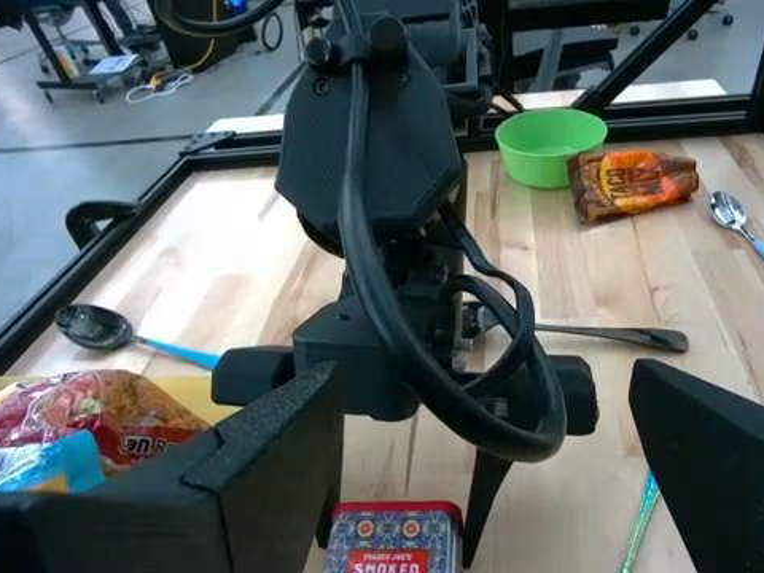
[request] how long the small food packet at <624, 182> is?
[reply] 125 millimetres
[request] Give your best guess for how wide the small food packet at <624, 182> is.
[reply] 61 millimetres
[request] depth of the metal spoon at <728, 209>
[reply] 470 millimetres
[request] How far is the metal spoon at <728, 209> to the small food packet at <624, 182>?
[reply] 95 millimetres
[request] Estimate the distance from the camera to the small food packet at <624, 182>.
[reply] 495 millimetres
